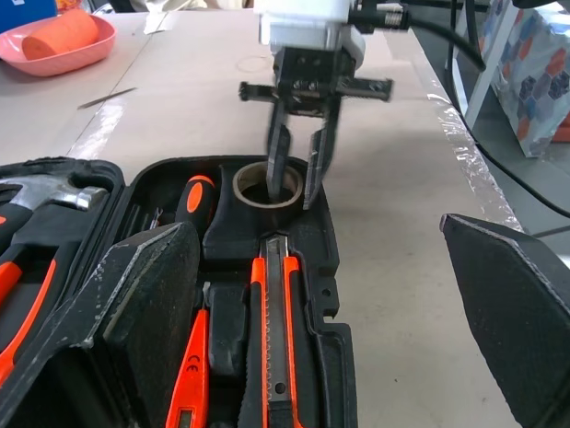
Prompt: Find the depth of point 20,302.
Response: 8.0 in

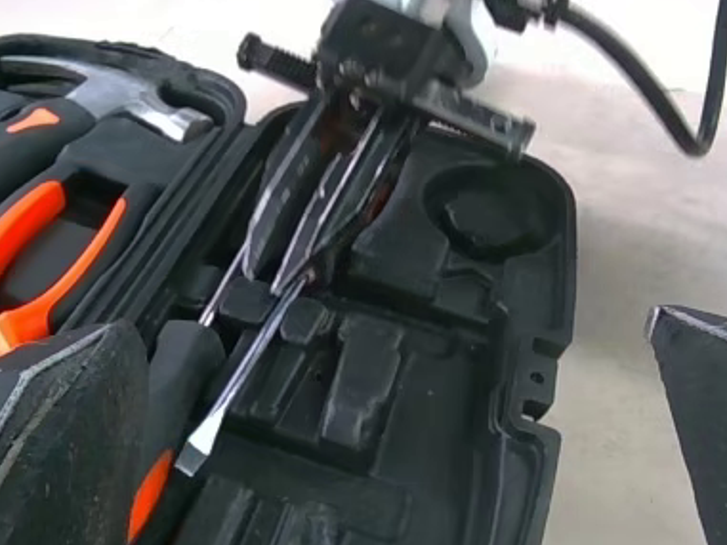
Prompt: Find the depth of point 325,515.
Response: 8.2 in

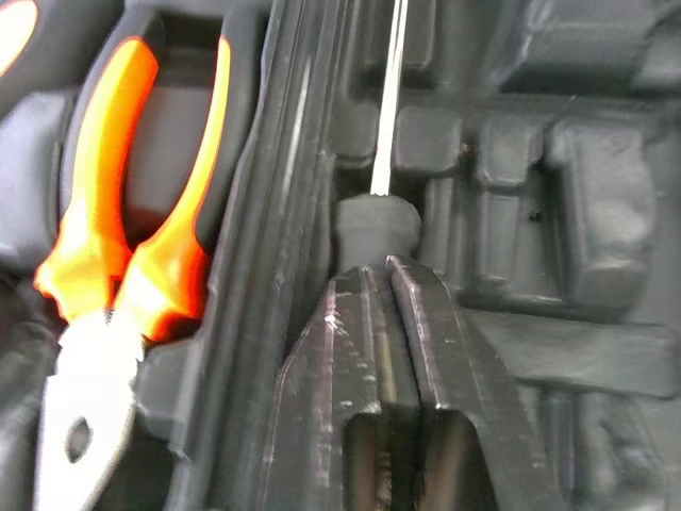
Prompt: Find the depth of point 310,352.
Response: 2.5 in

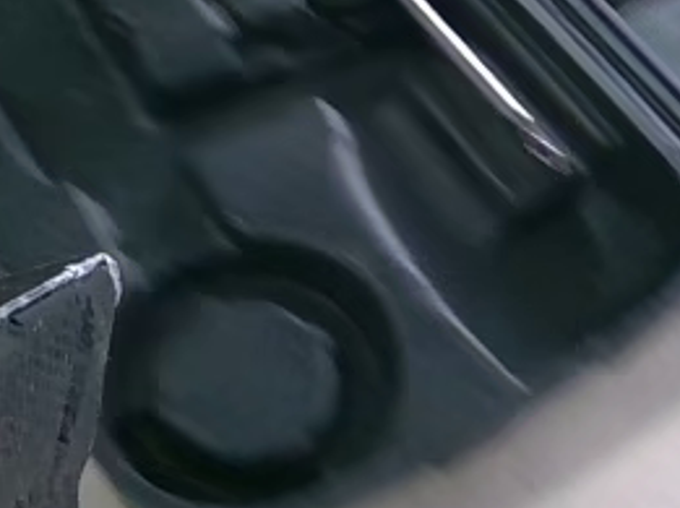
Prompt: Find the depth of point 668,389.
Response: 8.6 in

